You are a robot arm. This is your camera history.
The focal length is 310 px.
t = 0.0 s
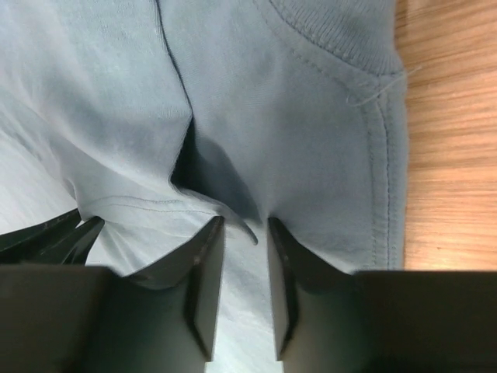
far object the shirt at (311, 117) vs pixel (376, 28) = the shirt at (311, 117)
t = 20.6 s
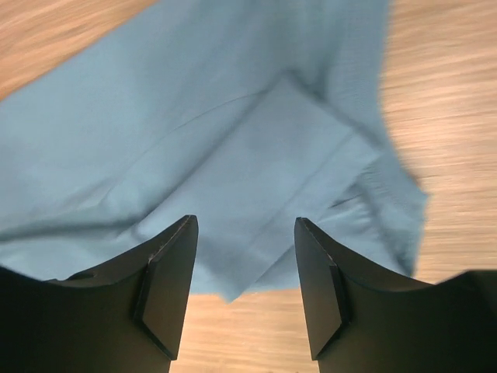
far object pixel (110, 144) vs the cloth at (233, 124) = pixel (110, 144)
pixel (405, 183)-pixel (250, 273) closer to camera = pixel (405, 183)
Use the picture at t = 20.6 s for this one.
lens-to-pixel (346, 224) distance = 24 cm
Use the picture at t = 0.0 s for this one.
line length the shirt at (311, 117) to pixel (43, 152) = 22 cm
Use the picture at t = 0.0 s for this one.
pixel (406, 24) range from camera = 8 cm
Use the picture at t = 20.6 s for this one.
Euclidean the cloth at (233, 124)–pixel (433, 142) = 15 cm
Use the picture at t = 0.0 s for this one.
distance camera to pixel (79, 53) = 14 cm
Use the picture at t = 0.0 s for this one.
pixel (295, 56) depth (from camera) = 9 cm
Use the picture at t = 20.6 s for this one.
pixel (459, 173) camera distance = 22 cm
